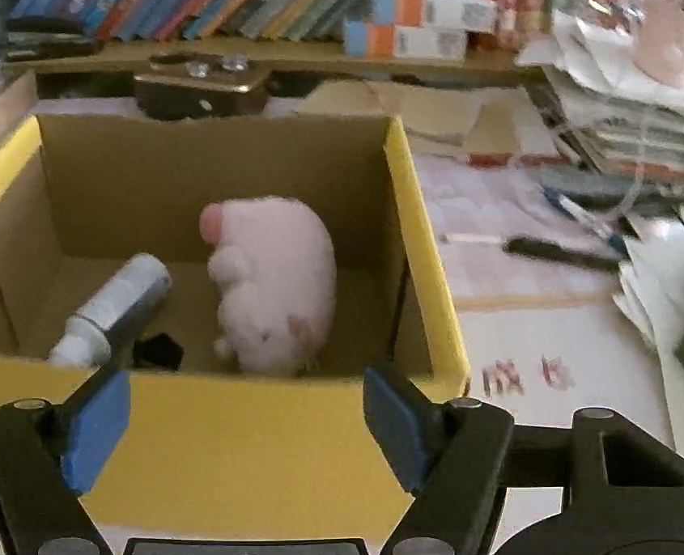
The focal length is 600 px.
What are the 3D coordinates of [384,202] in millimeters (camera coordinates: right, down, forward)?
(27, -47, 383)

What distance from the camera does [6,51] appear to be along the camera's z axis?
0.63 meters

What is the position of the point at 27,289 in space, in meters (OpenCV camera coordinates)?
(-0.199, 0.010, 0.348)

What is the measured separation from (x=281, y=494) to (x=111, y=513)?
0.08m

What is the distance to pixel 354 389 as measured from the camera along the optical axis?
194 mm

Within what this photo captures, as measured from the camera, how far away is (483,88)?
68.9cm

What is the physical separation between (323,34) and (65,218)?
0.45 metres

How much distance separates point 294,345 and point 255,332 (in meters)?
0.02

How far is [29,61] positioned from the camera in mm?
641

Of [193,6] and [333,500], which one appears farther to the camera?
[193,6]

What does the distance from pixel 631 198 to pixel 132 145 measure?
1.369 feet

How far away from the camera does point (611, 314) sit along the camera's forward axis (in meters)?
0.40

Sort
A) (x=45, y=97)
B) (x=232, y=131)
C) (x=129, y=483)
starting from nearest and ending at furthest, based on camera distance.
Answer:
1. (x=129, y=483)
2. (x=232, y=131)
3. (x=45, y=97)

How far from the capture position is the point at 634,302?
39.4 centimetres

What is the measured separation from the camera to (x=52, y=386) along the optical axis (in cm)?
18.9

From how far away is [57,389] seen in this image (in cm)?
19.0

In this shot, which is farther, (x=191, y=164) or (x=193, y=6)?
(x=193, y=6)

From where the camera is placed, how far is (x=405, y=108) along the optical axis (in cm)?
63.5

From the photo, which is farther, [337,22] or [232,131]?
[337,22]

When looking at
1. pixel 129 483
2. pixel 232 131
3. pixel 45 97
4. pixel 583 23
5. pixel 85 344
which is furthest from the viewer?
pixel 45 97

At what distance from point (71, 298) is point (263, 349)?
0.514ft

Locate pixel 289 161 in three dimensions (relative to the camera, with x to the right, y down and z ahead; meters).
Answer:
(-0.032, -0.072, 0.369)

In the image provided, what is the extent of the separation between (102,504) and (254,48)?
58.7cm
